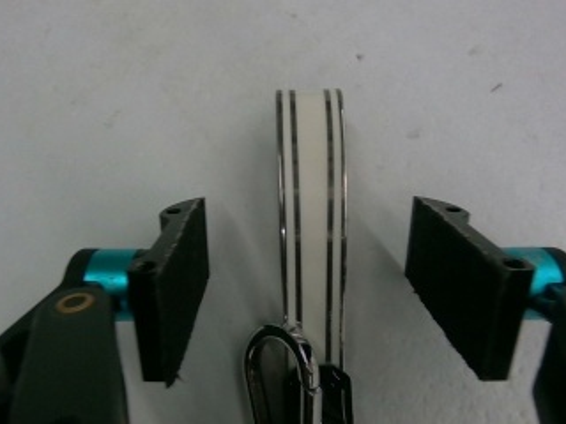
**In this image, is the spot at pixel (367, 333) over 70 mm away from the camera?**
yes

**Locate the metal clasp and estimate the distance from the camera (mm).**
(278, 371), 96 mm

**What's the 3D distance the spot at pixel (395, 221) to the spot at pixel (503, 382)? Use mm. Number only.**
49

